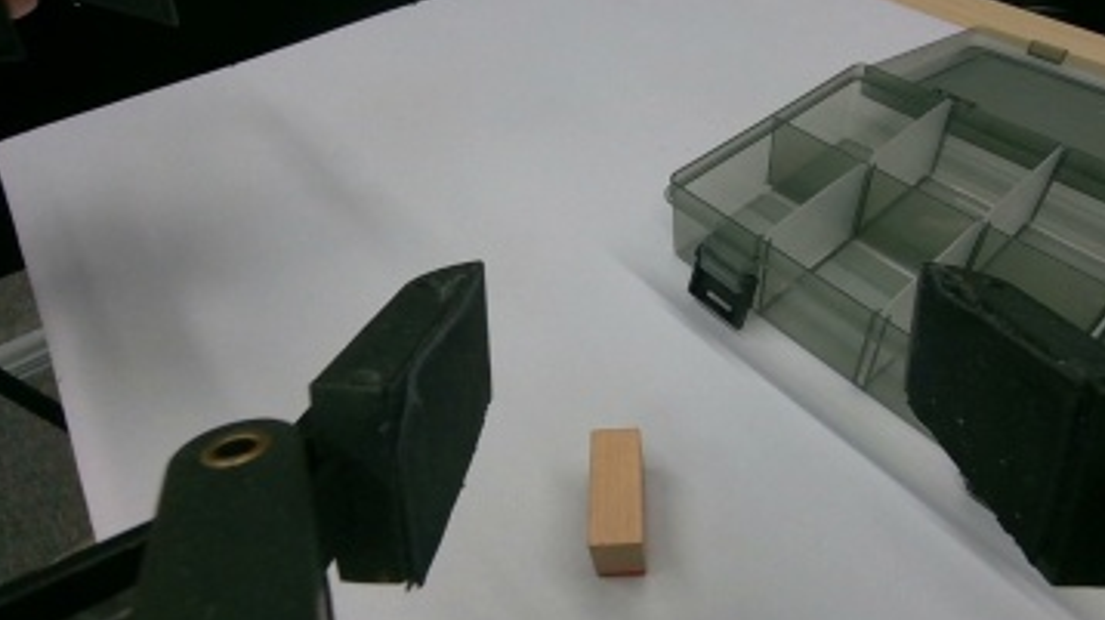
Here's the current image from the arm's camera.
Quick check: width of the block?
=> about 1.5 centimetres
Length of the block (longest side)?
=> about 4.0 centimetres
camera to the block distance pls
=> about 18.6 centimetres
